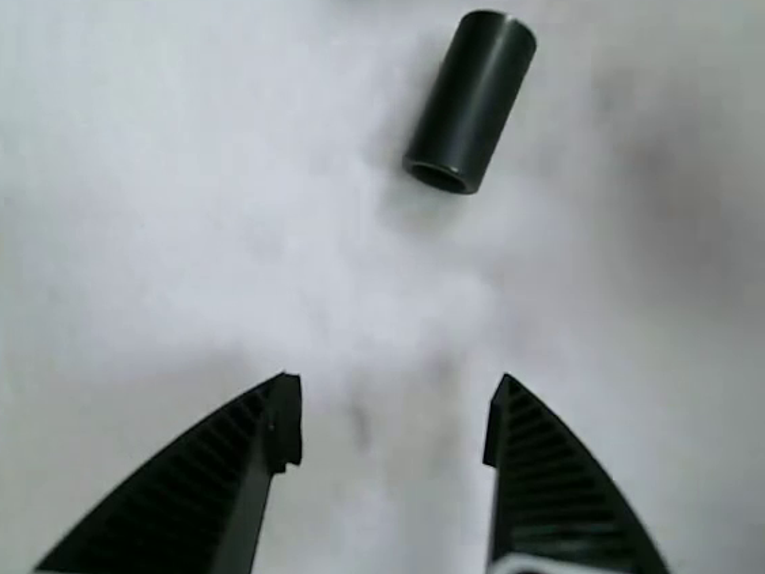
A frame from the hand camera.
| estimated width of the black cylindrical sleeve at pixel (469, 102) | 1.7 cm. |
